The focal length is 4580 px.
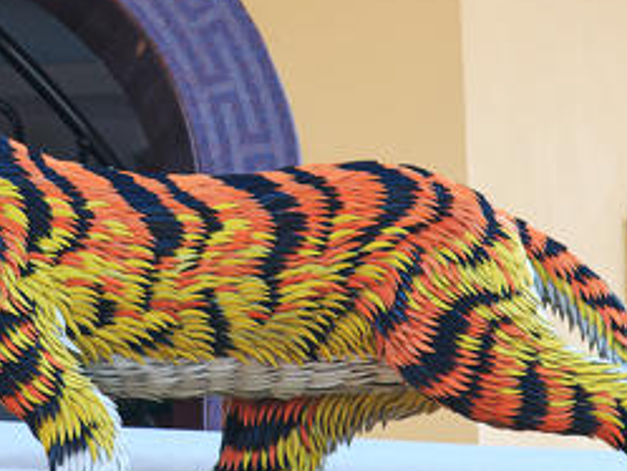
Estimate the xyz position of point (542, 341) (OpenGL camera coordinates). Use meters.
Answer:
(0.43, -0.20, -8.61)

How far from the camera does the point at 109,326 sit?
8.54 metres

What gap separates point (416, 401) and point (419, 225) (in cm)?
36

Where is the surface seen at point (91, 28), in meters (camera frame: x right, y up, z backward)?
(-0.62, 0.58, -12.84)

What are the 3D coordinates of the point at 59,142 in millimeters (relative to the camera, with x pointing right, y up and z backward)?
(-986, 361, -17730)

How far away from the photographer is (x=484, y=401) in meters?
8.55

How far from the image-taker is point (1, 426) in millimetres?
10266

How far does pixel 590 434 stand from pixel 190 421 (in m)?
4.62

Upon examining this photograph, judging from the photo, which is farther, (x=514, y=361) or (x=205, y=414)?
(x=205, y=414)

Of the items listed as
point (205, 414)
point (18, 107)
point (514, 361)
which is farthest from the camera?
point (18, 107)

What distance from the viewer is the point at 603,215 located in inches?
520

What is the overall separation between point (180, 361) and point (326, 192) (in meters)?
0.45

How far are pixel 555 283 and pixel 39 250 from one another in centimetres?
105

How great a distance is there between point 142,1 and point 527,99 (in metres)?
1.19

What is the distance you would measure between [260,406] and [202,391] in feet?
0.91

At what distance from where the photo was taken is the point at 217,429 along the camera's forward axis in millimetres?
12100

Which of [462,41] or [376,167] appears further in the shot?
[462,41]

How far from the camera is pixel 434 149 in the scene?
1264 centimetres

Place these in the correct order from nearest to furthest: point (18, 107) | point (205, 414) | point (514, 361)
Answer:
point (514, 361) < point (205, 414) < point (18, 107)

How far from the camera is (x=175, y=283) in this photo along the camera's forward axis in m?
8.60

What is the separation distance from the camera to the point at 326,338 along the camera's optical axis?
8675 mm

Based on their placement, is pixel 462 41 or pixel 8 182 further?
pixel 462 41

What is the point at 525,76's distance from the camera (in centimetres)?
1307
